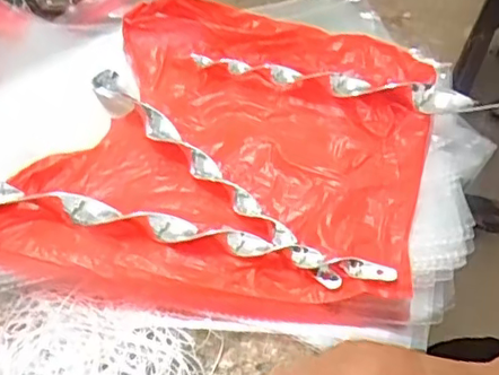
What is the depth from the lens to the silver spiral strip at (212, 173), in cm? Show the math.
Opposite edges: (91, 82), (340, 287)
Physical span across the line of sight ≈ 21.9 cm
Span in pixels = √((340 - 91)² + (287 - 82)²) = 323 px
Focal length ≈ 650 px
Distance = focal length × physical span / span in pixels = 650 × 21.9 / 323 = 44.1 cm
